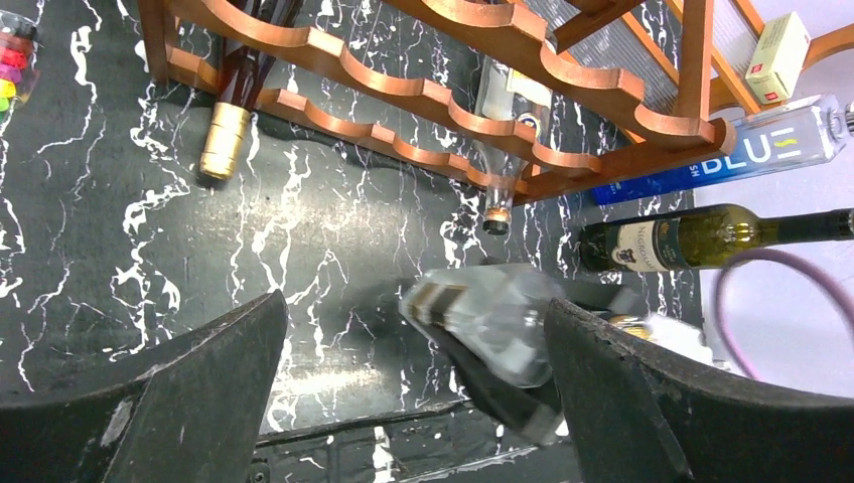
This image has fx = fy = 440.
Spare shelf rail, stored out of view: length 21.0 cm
> In the photo, does the rack at (443, 100) appear to the left of the hand? Return a boolean.
false
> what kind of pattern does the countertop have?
It's black with white marble-like veins.
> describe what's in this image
A gripper's two dark fingers reach over a black marbled surface with a wooden rack, several glass bottles and a blurry clear object near the right finger.
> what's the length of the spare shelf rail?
The spare shelf rail is 21.0 cm long.
> How far left or right should I steer the arm to line up with the bottle at (494, 322) (cm)? Roughly is fine. Leave out the unit. Count left as positive.
-5
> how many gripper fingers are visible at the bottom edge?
Two fingers.
